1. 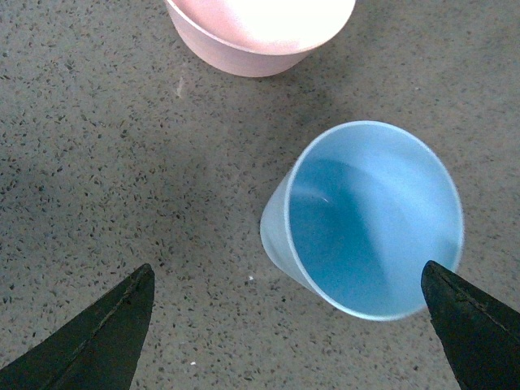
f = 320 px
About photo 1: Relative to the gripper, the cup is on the right.
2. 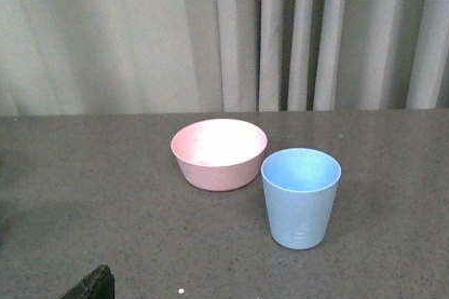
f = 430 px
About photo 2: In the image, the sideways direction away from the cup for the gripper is left.
